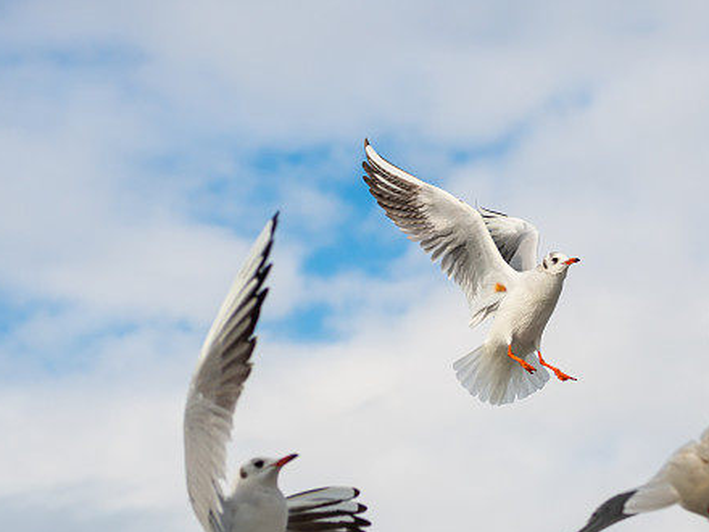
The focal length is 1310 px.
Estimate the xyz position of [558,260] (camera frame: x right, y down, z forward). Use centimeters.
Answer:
(108, -3, 693)

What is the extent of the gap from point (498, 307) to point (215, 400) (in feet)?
9.87

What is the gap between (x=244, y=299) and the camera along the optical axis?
14.8 feet

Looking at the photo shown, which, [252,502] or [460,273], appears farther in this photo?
[460,273]

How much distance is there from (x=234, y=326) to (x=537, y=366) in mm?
3022

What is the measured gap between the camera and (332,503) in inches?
221

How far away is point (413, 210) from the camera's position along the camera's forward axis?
7565 millimetres

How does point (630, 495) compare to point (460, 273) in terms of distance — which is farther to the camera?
point (460, 273)

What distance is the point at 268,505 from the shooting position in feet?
16.1

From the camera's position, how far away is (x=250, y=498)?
4892 millimetres

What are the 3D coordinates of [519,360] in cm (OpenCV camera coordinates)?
(89, 51, 704)

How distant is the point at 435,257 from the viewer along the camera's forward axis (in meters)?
7.50

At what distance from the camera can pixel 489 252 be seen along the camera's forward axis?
24.0 feet

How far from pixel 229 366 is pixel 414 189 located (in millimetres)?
3171

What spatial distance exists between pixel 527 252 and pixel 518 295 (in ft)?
3.05

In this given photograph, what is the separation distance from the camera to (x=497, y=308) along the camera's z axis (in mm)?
7310

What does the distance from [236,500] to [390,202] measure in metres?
3.08

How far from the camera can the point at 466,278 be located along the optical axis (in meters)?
7.46

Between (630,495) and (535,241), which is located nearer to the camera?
(630,495)

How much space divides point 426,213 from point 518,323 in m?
0.91

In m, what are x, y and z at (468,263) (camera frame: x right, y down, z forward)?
(0.65, -0.01, 7.45)
